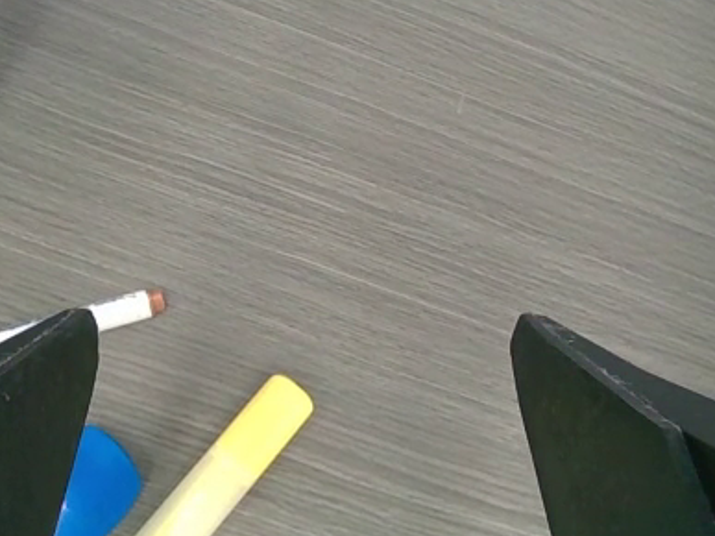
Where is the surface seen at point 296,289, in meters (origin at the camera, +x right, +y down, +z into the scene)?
(-0.030, 0.010, 0.346)

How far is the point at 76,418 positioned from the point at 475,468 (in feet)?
0.784

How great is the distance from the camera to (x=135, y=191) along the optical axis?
342 mm

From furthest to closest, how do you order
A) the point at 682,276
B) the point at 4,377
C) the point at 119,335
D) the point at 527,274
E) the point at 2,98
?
the point at 682,276, the point at 527,274, the point at 2,98, the point at 119,335, the point at 4,377

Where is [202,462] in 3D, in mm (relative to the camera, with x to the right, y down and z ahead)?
(-64, 81, 299)

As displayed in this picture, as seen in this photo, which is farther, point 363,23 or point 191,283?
point 363,23

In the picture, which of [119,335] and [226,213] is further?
[226,213]

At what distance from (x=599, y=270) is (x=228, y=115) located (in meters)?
0.212

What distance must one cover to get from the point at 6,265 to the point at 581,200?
29.6cm

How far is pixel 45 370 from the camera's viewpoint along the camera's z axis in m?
0.121

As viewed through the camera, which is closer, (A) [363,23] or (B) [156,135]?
(B) [156,135]

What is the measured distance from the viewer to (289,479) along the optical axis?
318 mm

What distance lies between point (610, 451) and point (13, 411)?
88mm

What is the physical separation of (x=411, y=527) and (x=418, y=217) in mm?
150

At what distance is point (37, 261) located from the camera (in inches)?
12.57

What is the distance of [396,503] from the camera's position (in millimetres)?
326

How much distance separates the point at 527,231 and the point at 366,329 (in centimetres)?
10.7

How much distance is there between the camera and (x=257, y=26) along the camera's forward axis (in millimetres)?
389

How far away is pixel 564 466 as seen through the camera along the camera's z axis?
12.2cm

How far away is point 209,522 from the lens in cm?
29.0

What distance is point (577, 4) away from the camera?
0.452 meters

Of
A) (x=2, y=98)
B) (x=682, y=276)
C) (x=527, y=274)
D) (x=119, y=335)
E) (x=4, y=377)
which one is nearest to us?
(x=4, y=377)

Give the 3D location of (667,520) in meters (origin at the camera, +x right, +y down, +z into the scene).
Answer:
(0.036, 0.029, 0.087)
